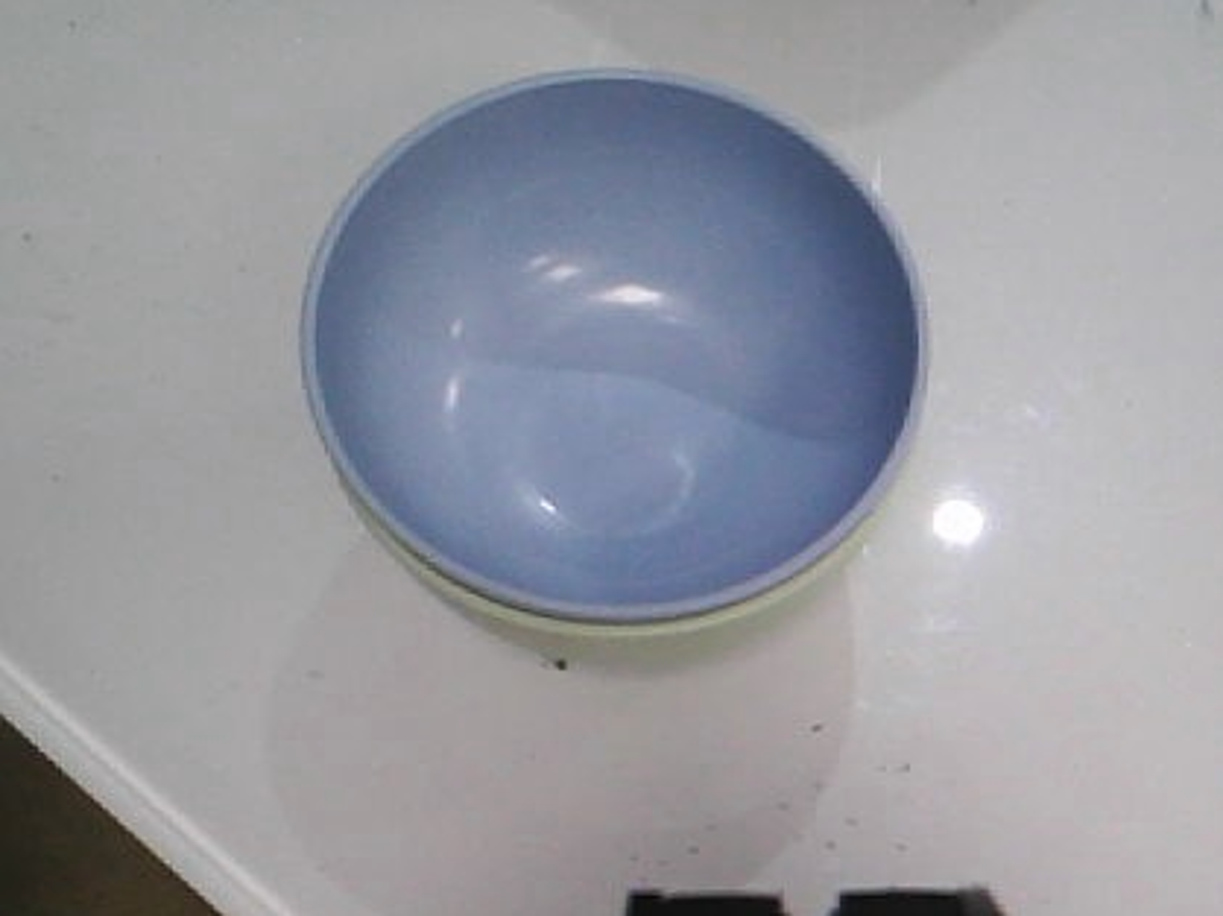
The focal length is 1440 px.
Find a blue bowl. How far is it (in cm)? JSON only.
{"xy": [612, 323], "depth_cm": 37.1}
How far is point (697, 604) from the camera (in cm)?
29.2
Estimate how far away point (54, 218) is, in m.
0.42
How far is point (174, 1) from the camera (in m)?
0.46
